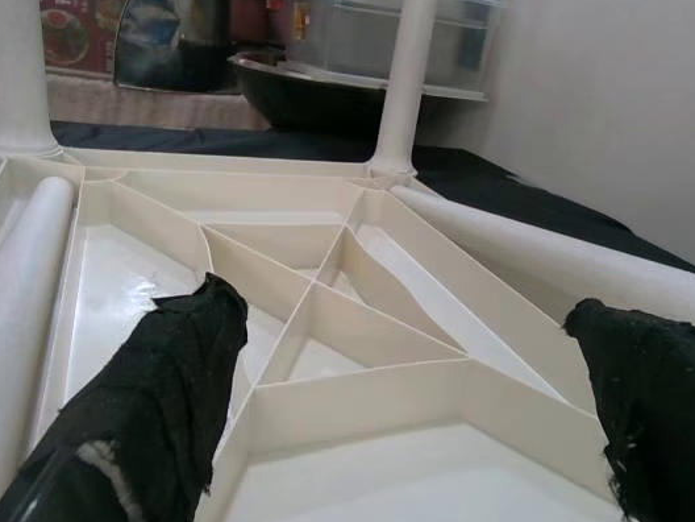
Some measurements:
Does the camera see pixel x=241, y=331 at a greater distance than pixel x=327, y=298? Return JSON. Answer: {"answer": false}
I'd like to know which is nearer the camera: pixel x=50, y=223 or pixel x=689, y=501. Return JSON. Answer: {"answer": "pixel x=689, y=501"}
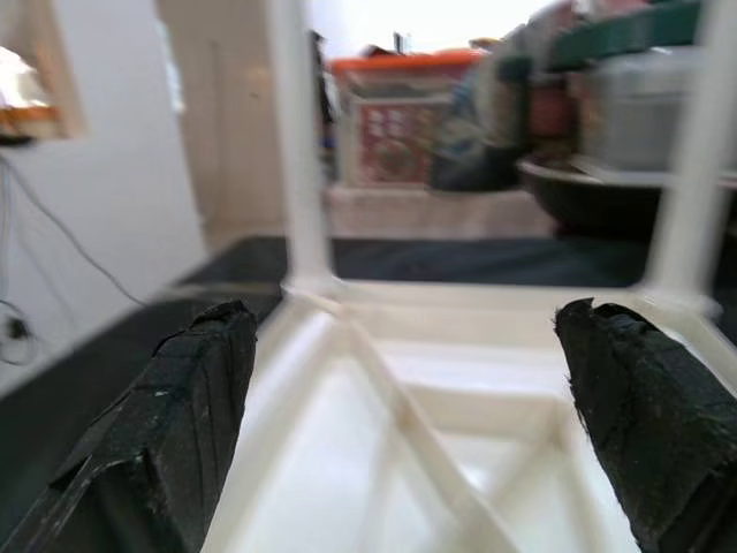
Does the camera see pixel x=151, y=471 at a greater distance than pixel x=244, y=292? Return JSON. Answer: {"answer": false}
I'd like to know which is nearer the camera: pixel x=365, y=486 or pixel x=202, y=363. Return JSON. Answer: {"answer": "pixel x=202, y=363"}
